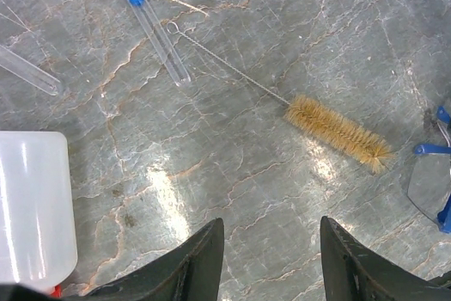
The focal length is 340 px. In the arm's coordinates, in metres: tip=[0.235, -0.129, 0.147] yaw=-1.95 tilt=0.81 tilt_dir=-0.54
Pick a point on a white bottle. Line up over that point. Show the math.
White bottle: at (36, 252)
Going straight down, the gripper lands at: (246, 193)
Gap right in the image ≈ -0.143 m
Gap up in the image ≈ -0.032 m
Image right, in the arm's axes = (cos(yaw), sin(yaw)) = (cos(-1.95), sin(-1.95)) = (-0.370, -0.929)
Image up, in the arm's axes = (-sin(yaw), cos(yaw)) = (0.929, -0.370)
Move = gap right × image right + gap up × image up = -0.143 × (-0.370, -0.929) + (-0.032) × (0.929, -0.370) = (0.023, 0.145) m
Goal = tip + move = (0.235, -0.129) + (0.023, 0.145) = (0.258, 0.016) m
Length of the move = √(0.023² + 0.145²) = 0.147 m
Lined up already (within 0.02 m)? 0.147 ≥ 0.02, so no
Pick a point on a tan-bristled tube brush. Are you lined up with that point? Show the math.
Tan-bristled tube brush: at (311, 116)
Going straight down, the gripper lands at: (246, 193)
Gap right in the image ≈ 0.052 m
Gap up in the image ≈ 0.063 m
Image right, in the arm's axes = (cos(yaw), sin(yaw)) = (cos(-1.95), sin(-1.95)) = (-0.370, -0.929)
Image up, in the arm's axes = (-sin(yaw), cos(yaw)) = (0.929, -0.370)
Move = gap right × image right + gap up × image up = 0.052 × (-0.370, -0.929) + 0.063 × (0.929, -0.370) = (0.039, -0.072) m
Goal = tip + move = (0.235, -0.129) + (0.039, -0.072) = (0.274, -0.201) m
Length of the move = √(0.039² + (-0.072)²) = 0.082 m
Lined up (within 0.02 m)? 0.082 ≥ 0.02, so no
